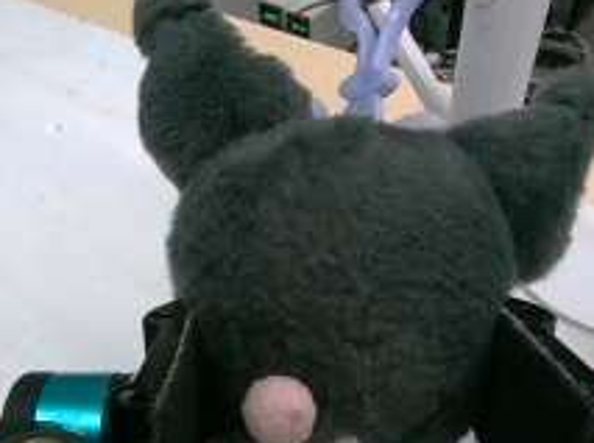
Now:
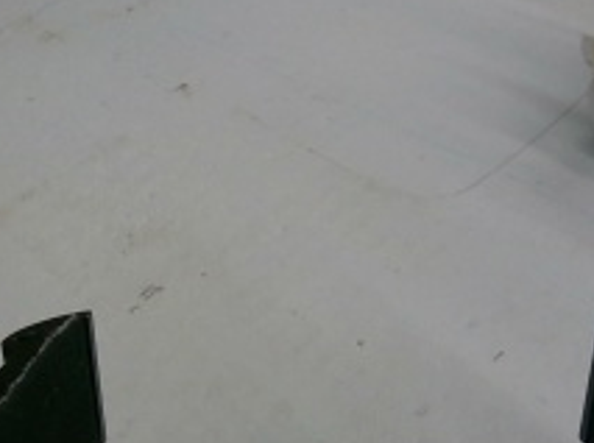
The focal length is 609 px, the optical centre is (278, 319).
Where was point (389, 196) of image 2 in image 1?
out of view
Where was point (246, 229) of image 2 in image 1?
out of view
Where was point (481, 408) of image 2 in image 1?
out of view
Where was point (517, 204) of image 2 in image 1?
out of view
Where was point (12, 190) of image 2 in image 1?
out of view
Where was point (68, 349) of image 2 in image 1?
on the gripper
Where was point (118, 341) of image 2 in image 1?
out of view
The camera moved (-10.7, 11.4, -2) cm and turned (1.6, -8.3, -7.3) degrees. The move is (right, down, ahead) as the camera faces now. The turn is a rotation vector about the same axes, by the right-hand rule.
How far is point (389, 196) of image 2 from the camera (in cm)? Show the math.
In image 1: out of view, so can't triangulate
Estimated depth ≈ 24.4 cm
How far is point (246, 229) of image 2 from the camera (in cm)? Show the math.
In image 1: out of view, so can't triangulate
Estimated depth ≈ 24.1 cm
